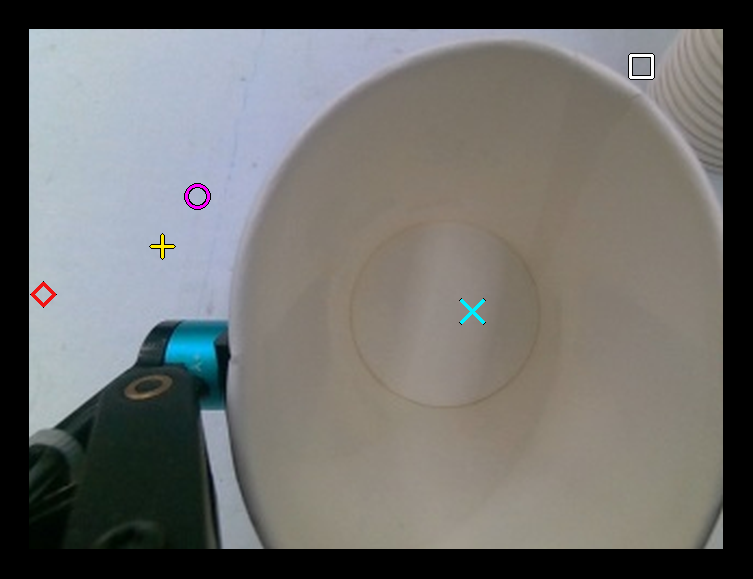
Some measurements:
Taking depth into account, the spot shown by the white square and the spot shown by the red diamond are 298 millimeters apart.
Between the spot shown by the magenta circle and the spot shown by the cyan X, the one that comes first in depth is the spot shown by the cyan X.
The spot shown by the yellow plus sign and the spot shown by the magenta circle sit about 28 millimeters from each other.
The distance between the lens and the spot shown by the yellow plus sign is 221 millimeters.
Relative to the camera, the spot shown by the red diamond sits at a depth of 221 millimeters.
